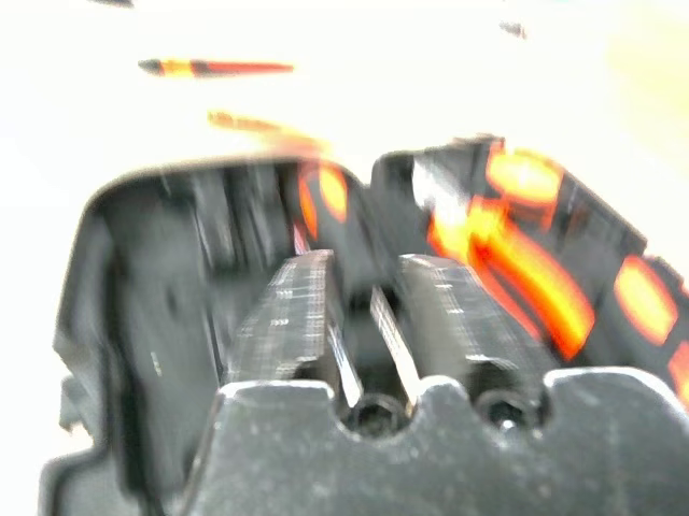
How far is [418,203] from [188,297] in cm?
14.3

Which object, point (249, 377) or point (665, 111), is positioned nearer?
point (249, 377)

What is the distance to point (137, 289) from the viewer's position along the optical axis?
0.646 feet

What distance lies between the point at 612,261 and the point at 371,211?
0.449ft

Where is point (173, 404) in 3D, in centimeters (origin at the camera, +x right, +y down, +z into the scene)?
(-6.5, 5.8, 16.6)

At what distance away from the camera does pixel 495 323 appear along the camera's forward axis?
2.85 inches

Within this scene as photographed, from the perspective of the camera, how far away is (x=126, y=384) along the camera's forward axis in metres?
0.16

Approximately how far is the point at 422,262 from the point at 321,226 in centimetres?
13.7

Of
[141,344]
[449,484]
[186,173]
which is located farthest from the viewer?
[186,173]

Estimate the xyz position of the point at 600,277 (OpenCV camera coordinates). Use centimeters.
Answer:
(14.0, 1.2, 22.7)

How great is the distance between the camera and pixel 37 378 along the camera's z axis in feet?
0.57

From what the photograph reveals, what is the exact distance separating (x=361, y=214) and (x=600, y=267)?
135 millimetres

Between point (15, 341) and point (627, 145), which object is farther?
point (627, 145)

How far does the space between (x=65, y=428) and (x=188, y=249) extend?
3.89 inches

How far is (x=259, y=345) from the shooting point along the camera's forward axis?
2.68 inches

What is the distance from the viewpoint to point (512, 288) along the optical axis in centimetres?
23.2

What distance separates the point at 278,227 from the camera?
0.23 m

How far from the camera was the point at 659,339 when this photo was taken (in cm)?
19.9

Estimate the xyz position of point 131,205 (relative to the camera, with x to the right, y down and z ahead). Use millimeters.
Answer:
(-110, -27, 223)

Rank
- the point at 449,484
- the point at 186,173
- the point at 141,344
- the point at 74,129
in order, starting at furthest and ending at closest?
1. the point at 74,129
2. the point at 186,173
3. the point at 141,344
4. the point at 449,484

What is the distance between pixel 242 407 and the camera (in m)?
0.06

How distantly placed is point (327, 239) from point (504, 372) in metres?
0.16

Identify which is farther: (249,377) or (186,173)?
(186,173)
